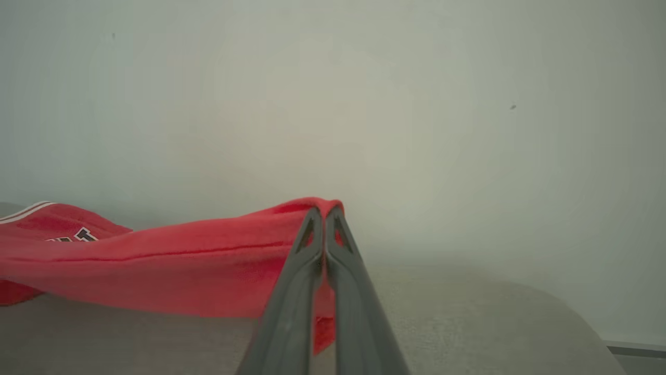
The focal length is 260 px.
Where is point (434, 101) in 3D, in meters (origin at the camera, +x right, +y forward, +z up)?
(0.135, 0.338, 0.140)

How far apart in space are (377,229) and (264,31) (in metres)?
0.340

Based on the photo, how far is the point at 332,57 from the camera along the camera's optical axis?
33.2 centimetres

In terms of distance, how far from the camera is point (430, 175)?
1.280ft

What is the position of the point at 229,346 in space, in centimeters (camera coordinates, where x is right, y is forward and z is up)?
(-9.7, 23.5, -13.1)

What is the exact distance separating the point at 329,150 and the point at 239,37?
0.631 ft

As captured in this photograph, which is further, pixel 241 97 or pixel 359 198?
pixel 359 198

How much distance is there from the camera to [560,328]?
0.960 ft

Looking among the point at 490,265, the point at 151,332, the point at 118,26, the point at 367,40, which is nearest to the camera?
the point at 151,332

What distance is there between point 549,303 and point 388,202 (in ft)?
0.847

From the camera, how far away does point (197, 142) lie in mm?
421

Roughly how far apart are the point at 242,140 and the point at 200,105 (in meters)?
0.079

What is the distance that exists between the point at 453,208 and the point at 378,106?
0.202m

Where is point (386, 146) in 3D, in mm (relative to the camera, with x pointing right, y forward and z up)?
(79, 378, 89)

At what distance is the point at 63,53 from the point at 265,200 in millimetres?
394

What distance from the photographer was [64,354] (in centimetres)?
20.5

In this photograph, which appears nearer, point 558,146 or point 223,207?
point 558,146

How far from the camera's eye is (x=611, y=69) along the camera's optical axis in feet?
0.935

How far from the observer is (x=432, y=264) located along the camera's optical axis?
472mm

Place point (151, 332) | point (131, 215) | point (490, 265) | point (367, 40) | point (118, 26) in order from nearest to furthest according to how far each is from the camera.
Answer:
1. point (151, 332)
2. point (367, 40)
3. point (118, 26)
4. point (490, 265)
5. point (131, 215)

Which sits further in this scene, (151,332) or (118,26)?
(118,26)

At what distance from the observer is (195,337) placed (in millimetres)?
236

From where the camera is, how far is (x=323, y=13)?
0.310 meters
